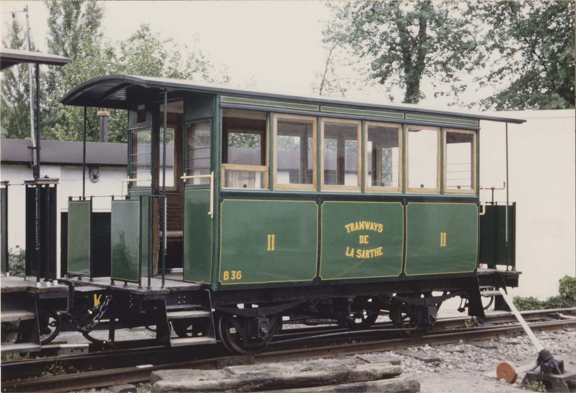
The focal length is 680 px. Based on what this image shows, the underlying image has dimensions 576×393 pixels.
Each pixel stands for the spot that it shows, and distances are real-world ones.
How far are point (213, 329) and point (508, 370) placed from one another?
3.16m

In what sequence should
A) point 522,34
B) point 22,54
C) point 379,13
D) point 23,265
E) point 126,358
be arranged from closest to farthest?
point 22,54, point 126,358, point 23,265, point 522,34, point 379,13

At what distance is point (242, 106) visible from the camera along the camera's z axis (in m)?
7.59

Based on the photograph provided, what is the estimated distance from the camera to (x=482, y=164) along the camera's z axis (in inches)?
599

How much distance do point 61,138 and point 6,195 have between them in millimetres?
18974

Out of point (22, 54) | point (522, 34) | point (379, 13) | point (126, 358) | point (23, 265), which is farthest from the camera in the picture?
point (379, 13)

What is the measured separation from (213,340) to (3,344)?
2.06m

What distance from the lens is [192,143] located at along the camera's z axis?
7.97 m

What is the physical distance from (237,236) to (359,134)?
2168mm

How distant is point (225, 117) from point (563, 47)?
1217 centimetres

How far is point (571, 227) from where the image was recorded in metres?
13.8

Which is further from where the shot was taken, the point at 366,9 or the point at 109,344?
the point at 366,9

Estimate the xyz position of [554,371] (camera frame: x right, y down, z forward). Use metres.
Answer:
(2.72, 1.79, 6.96)

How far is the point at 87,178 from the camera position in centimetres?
1517

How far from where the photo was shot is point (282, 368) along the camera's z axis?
21.9 ft

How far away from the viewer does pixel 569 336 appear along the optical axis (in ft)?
32.7

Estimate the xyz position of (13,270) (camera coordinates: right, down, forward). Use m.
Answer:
(-5.01, 1.35, 12.42)

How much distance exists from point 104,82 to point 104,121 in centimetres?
1014

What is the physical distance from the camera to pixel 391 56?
72.6ft

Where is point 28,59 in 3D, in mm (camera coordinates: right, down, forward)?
(-2344, -1235, 6149)

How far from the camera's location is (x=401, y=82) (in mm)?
22377

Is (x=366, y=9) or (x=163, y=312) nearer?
(x=163, y=312)

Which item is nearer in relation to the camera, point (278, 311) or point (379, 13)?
point (278, 311)
